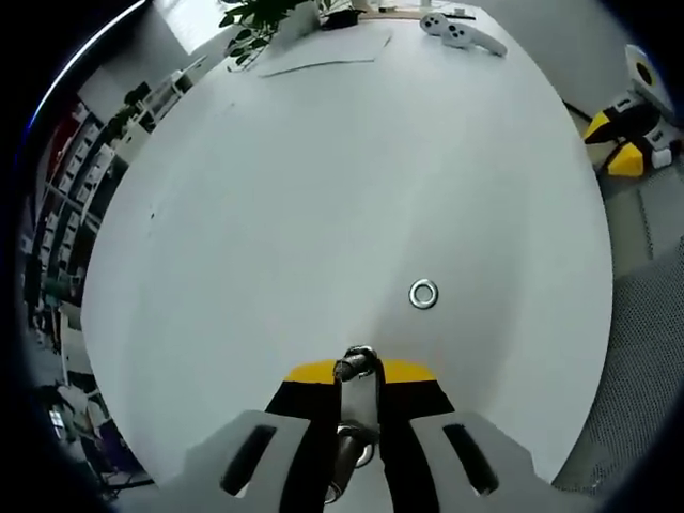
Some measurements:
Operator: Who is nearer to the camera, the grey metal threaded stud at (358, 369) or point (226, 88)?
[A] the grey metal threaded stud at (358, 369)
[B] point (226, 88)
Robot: A
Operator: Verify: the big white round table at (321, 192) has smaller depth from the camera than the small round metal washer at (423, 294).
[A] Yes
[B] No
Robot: B
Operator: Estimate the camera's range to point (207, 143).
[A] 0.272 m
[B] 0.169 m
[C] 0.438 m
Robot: A
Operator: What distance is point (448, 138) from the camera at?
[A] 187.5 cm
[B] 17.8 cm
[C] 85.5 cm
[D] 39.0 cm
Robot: B
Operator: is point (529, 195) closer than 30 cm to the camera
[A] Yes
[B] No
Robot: A
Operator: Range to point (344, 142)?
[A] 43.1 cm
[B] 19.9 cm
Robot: B
